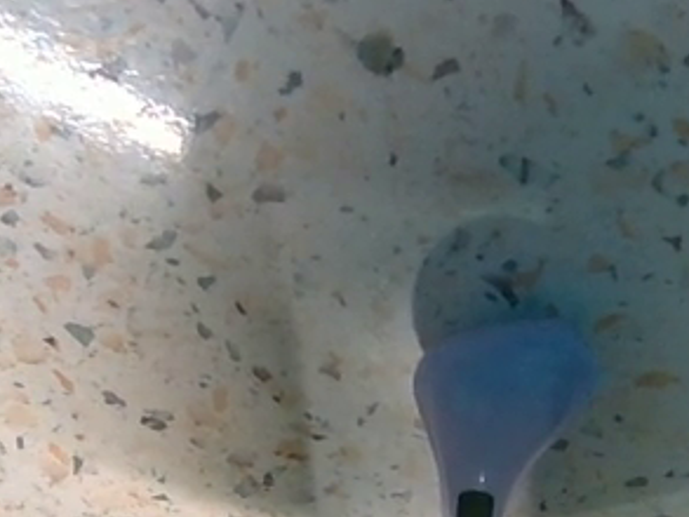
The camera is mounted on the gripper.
[request] Measure the straight-line distance from the loose earbud at (502, 403) to the point at (433, 156).
[reply] They're about 0.9 inches apart.
[request] Camera-to-point at (304, 466) range?
[reply] Looks like 3.8 inches.
[request] Kindly provide the distance between the point at (304, 466) and the point at (271, 125).
[reply] I get 1.5 inches.
